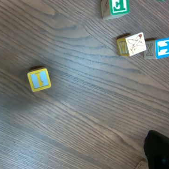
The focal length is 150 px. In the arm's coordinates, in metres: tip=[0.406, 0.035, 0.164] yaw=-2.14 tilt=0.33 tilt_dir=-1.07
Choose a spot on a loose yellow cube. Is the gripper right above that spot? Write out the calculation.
Loose yellow cube: at (39, 79)
Going straight down, the gripper lands at: (47, 88)
Error right in the picture ≈ -0.013 m
Error up in the picture ≈ 0.020 m
Picture right, in the arm's axes = (cos(yaw), sin(yaw)) = (cos(-2.14), sin(-2.14)) = (-0.539, -0.842)
Picture up, in the arm's axes = (-sin(yaw), cos(yaw)) = (0.842, -0.539)
Move = error right · picture right + error up · picture up = -0.013 · (-0.539, -0.842) + 0.020 · (0.842, -0.539) = (0.024, 0.000) m
New position = tip + move = (0.406, 0.035) + (0.024, 0.000) = (0.430, 0.035) m
Length of the move = √(0.024² + 0.000²) = 0.024 m
Lined up (within 0.02 m)? 0.024 ≥ 0.02, so no
